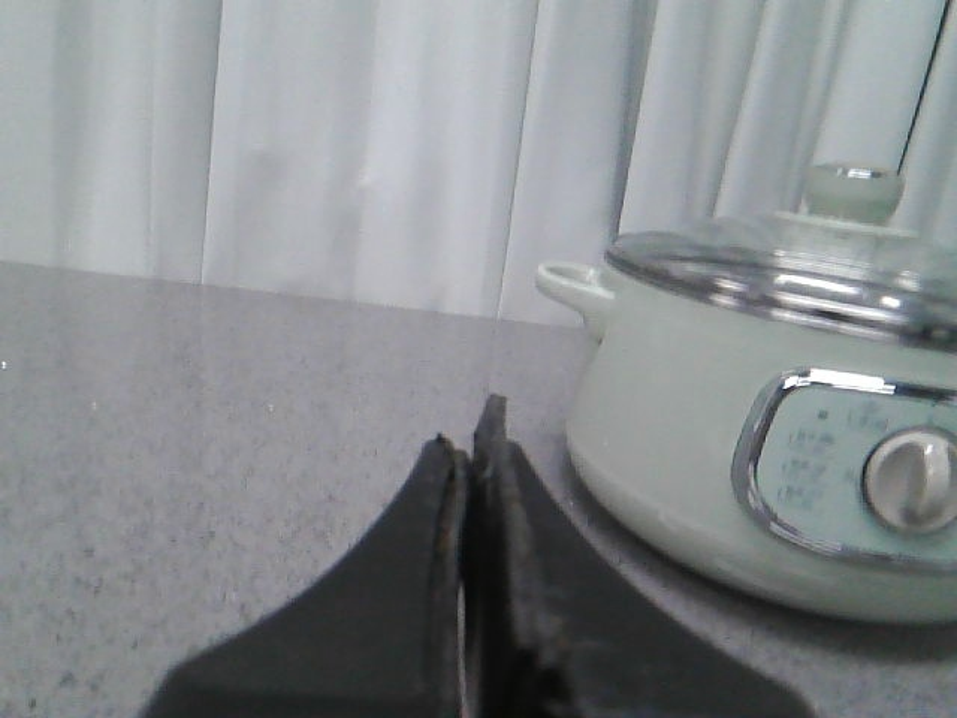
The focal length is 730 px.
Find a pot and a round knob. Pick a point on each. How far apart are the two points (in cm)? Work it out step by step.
Pot: pixel (763, 418), depth ~ 30.3 cm
Round knob: pixel (912, 467), depth ~ 28.1 cm
Gap in the image plane ~ 5.0 cm
Depth gap = 30.3 - 28.1 = 2.2 cm
Straight-line distance = sqrt(gap in the image plane**2 + depth gap**2) = sqrt(5.0**2 + 2.2**2) = 5.5 cm
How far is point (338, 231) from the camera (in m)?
0.779
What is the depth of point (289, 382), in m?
0.537
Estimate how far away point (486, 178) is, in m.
0.763
